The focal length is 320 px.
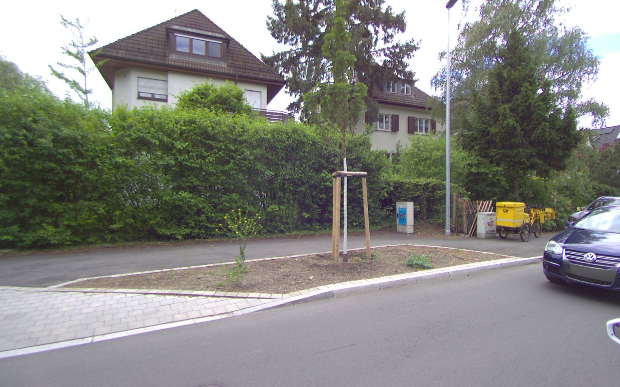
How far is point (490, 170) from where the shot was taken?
1334cm

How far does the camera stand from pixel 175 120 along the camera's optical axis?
920 cm

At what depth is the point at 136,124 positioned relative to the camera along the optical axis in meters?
8.84

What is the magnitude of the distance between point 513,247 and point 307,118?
22.5 ft

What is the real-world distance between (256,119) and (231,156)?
2.00 meters

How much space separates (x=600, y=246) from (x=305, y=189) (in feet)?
25.0

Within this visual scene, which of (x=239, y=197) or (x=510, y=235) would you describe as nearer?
(x=239, y=197)

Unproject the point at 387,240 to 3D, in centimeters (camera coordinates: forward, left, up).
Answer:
(978, -238, -137)

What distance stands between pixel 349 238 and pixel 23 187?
8.38 metres

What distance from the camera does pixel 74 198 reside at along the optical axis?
8.13m

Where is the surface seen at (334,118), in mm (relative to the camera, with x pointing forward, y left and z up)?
(6670, -509, 1501)

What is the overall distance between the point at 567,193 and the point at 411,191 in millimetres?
11940

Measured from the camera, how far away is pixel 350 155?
11657 mm

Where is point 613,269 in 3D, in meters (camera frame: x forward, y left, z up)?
(4.91, -4.71, -1.14)

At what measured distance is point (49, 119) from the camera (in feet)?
24.7

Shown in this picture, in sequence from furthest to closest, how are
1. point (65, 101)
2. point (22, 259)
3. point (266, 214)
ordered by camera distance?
point (266, 214) → point (65, 101) → point (22, 259)

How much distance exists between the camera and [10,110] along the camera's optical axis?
708 centimetres

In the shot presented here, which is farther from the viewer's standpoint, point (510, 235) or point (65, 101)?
point (510, 235)

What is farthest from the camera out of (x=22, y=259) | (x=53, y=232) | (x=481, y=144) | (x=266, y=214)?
(x=481, y=144)

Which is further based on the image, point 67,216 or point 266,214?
point 266,214

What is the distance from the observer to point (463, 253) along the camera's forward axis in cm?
780

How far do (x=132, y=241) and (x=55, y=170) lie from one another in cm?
235

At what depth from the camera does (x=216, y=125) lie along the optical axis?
9.43 metres
